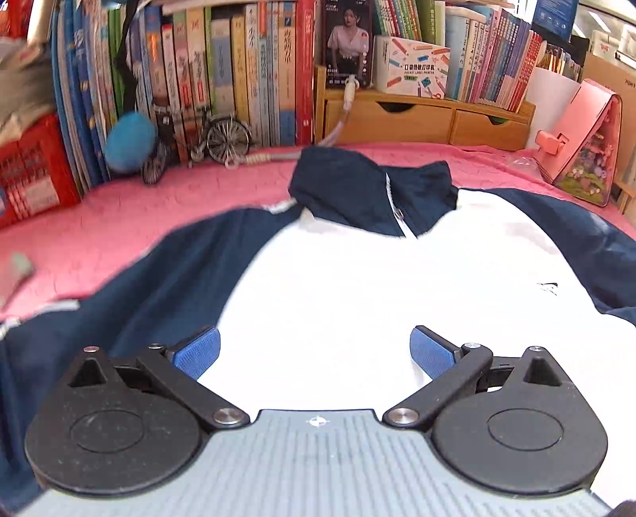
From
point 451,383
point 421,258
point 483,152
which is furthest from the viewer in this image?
point 483,152

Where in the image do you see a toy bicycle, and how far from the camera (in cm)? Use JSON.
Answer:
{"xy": [199, 143], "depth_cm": 35.2}

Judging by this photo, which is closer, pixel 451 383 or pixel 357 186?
pixel 451 383

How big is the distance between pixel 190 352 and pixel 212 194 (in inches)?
9.85

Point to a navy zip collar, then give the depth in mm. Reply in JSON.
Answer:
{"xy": [358, 187], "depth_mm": 253}

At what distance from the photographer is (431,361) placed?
111mm

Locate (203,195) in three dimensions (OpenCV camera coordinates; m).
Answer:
(-0.128, -0.070, 0.313)

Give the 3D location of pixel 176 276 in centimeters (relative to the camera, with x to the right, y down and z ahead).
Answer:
(-8.6, 1.1, 16.7)

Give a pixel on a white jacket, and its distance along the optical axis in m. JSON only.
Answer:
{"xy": [358, 286], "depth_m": 0.210}

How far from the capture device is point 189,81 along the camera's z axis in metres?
0.319

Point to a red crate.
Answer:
[36, 171]

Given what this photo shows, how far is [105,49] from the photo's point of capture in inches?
8.61

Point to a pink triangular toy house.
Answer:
(584, 143)

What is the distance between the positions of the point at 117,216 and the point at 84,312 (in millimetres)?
172

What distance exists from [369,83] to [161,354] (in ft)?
1.463

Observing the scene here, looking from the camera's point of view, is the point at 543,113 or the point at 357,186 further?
the point at 543,113

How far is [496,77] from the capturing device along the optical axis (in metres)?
0.432

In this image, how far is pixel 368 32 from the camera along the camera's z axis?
0.346m

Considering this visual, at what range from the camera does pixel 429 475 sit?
0.040 metres

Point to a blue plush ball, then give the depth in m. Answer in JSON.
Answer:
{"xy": [129, 137], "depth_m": 0.279}

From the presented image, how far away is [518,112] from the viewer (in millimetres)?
484

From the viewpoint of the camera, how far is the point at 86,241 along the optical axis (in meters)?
0.250

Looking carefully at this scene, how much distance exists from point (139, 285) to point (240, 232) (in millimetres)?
81
